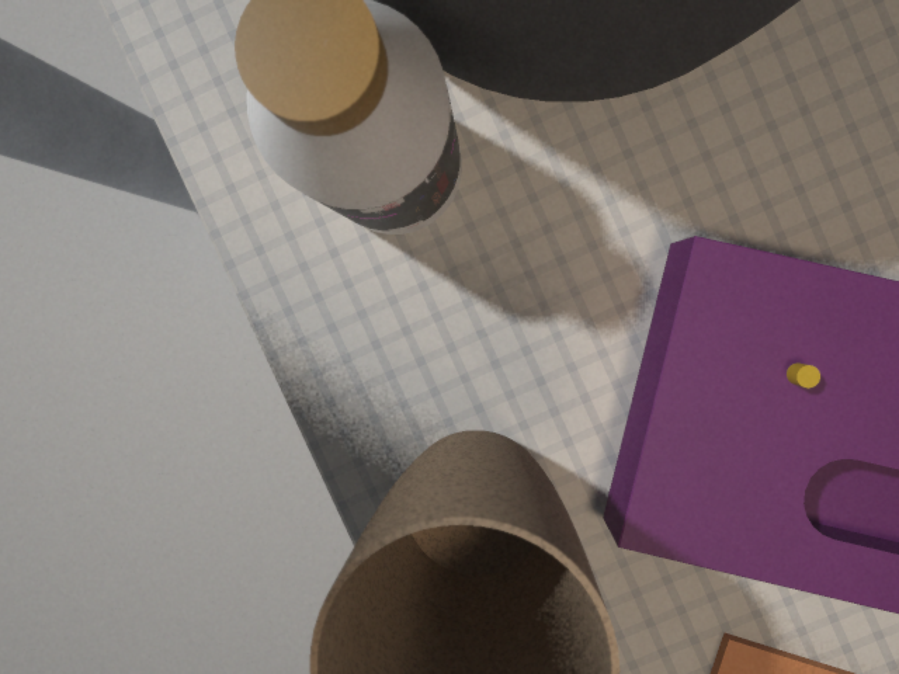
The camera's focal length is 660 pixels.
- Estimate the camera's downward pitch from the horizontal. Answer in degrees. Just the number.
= 85
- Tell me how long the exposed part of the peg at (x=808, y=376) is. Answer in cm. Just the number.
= 0.8
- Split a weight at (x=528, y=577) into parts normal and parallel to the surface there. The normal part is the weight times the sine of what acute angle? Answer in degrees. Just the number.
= 5
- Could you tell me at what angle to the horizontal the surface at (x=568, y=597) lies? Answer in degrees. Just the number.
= 88
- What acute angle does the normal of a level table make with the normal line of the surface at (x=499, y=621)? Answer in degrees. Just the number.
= 87
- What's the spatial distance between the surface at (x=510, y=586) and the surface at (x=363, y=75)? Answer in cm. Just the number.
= 18.8
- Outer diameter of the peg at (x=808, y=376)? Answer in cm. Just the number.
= 0.7
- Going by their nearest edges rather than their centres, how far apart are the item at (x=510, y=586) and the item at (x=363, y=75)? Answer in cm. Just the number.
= 7.6
